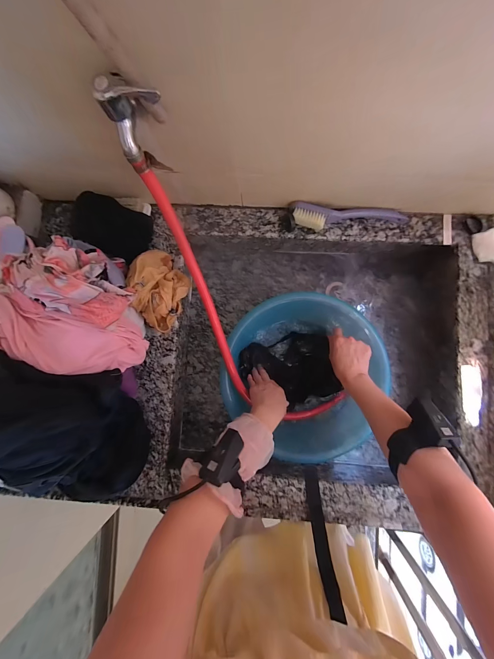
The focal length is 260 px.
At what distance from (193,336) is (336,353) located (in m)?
0.357

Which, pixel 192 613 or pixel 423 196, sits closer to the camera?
pixel 192 613

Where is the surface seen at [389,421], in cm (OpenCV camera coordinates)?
(22.3, 14.4, 41.1)

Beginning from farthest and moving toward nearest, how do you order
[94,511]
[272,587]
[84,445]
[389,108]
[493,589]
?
[94,511] > [389,108] > [272,587] > [84,445] > [493,589]

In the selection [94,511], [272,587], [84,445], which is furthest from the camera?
[94,511]

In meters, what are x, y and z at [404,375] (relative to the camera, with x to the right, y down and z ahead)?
(0.395, 0.116, 0.656)

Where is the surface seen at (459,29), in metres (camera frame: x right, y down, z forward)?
(0.292, -0.412, 0.360)

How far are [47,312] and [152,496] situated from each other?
0.380 m

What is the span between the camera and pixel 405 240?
1.703 feet

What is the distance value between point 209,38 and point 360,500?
800mm

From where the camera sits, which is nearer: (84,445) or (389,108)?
(84,445)

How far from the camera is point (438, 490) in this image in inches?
12.23

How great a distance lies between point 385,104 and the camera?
1.462 ft

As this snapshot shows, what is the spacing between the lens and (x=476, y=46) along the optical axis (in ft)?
1.188

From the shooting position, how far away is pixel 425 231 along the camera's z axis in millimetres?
517

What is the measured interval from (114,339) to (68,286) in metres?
0.104

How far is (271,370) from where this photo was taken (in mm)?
641

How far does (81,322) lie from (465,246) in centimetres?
68.8

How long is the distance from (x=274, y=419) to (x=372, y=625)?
302mm

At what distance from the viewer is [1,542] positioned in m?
0.612

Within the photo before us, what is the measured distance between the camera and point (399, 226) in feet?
1.704

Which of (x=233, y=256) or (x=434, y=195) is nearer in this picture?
(x=434, y=195)

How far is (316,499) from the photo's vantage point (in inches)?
18.92
